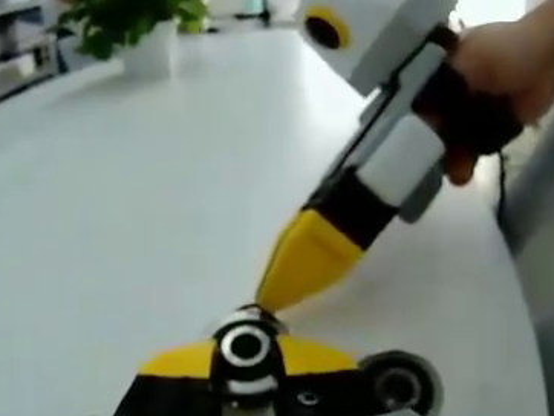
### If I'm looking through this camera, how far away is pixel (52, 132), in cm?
About 41 centimetres

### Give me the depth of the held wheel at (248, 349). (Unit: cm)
About 12 centimetres

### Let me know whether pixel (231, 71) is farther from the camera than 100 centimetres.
Nope

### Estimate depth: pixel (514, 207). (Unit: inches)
About 8 inches

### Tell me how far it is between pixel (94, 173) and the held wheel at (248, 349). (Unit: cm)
About 26 centimetres

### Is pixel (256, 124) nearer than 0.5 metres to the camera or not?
Yep

